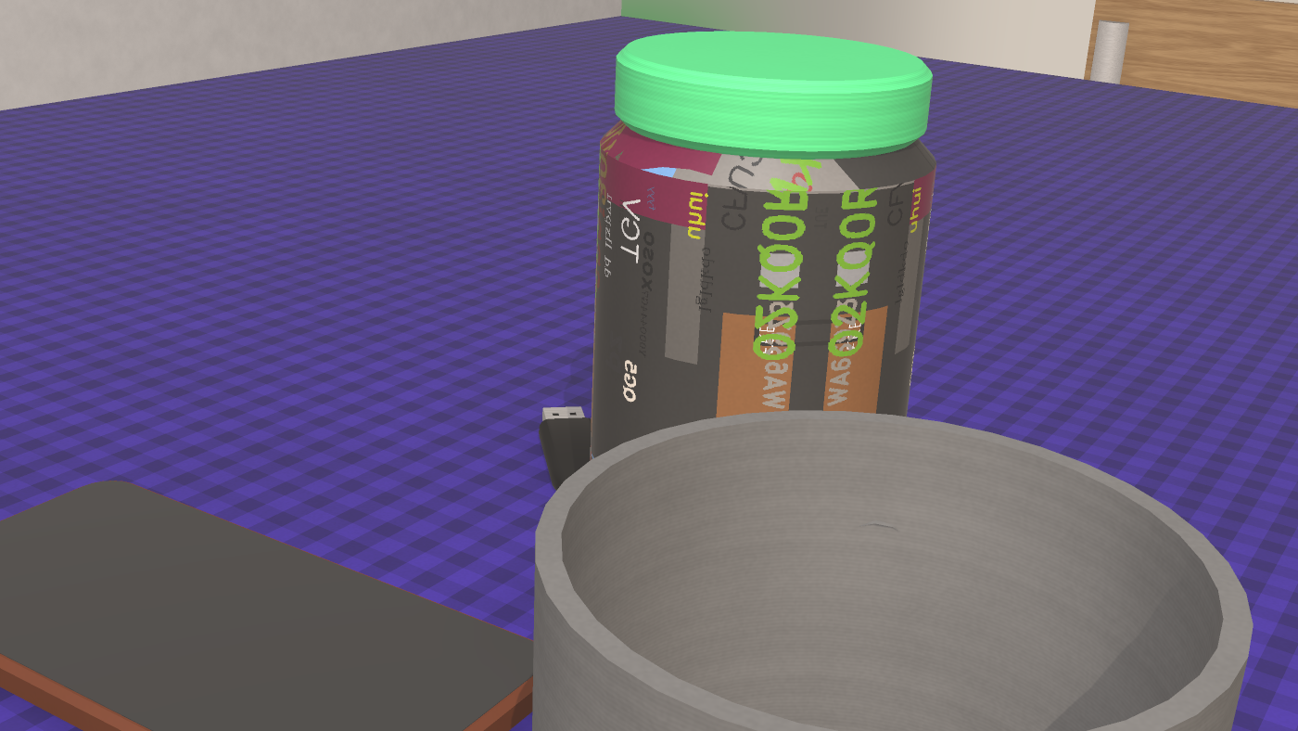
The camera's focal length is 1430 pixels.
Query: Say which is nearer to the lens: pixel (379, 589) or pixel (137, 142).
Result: pixel (379, 589)
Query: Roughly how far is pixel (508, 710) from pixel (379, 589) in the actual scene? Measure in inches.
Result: 2
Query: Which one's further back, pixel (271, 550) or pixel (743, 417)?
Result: pixel (271, 550)
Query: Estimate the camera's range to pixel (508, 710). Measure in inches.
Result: 11
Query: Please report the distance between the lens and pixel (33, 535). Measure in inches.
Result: 14
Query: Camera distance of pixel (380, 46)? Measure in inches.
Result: 157
